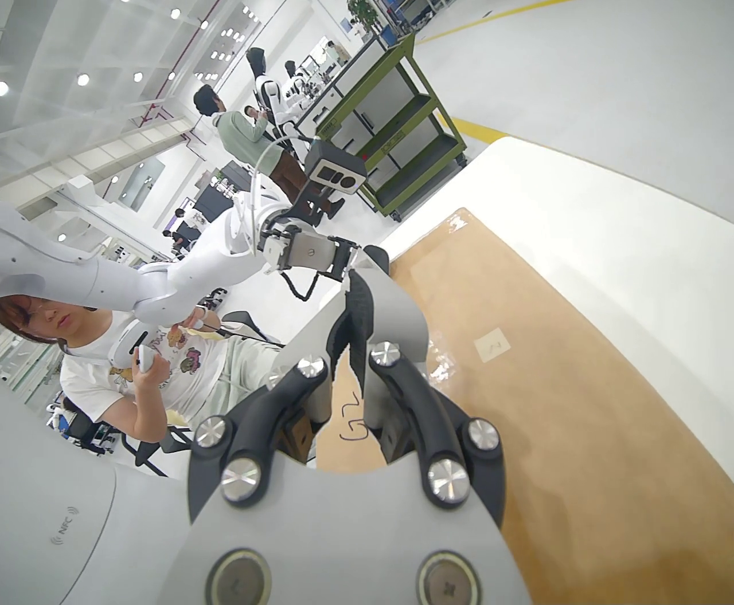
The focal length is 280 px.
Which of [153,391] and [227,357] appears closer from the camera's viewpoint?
[153,391]

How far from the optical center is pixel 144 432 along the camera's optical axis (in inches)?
29.92

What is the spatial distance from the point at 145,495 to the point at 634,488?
1.656 ft

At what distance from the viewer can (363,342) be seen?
0.101 metres

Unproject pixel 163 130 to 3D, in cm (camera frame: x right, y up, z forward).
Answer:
(-412.8, 336.6, 555.5)

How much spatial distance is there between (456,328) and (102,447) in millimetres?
4925

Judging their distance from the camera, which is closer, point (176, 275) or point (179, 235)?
point (176, 275)

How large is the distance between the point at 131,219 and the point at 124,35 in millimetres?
2977

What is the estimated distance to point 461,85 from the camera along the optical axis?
2.239 meters

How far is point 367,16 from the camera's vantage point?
14.965 feet

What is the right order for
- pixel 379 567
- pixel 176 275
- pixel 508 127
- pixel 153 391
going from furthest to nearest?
pixel 508 127, pixel 153 391, pixel 176 275, pixel 379 567

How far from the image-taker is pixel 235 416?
75 mm

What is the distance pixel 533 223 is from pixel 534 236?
0.088 ft

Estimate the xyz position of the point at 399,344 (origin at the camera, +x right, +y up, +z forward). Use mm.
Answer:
(14, -18, 92)

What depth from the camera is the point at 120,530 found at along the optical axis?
28.9cm

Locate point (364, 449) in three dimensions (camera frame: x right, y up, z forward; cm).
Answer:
(0.5, -12.7, 21.3)

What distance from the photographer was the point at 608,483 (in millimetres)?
106

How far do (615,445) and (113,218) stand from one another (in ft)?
21.094

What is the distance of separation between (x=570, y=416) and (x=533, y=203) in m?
0.396

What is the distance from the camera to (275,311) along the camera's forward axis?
2448 mm

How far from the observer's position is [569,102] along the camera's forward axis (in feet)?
4.103

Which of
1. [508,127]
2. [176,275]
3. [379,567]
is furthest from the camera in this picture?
[508,127]
